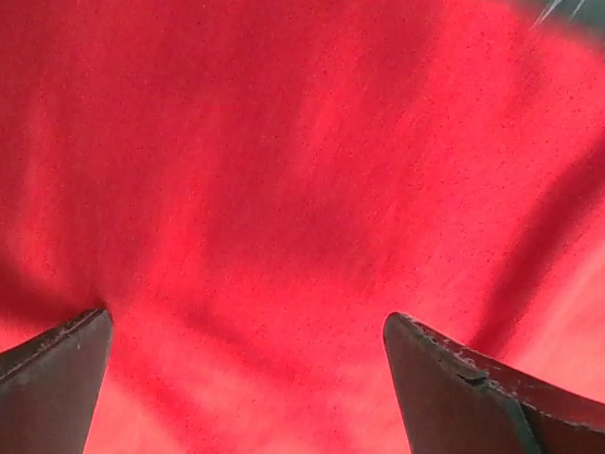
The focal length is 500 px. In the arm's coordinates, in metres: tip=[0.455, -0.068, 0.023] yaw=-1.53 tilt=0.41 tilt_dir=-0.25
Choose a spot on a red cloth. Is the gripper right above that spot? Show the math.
Red cloth: pixel (260, 152)
Spot straight below the gripper: (244, 312)
Offset right in the picture ≈ 0.004 m
Offset up in the picture ≈ 0.051 m
Picture right, in the arm's axes = (cos(yaw), sin(yaw)) = (cos(-1.53), sin(-1.53)) = (0.041, -0.999)
Picture up, in the arm's axes = (-sin(yaw), cos(yaw)) = (0.999, 0.041)
Move = offset right × picture right + offset up × picture up = 0.004 × (0.041, -0.999) + 0.051 × (0.999, 0.041) = (0.051, -0.002) m
Goal = tip + move = (0.455, -0.068) + (0.051, -0.002) = (0.506, -0.070) m
Distance to move = √(0.051² + (-0.002)²) = 0.051 m
Lined up (within 0.02 m)? 0.051 ≥ 0.02, so no
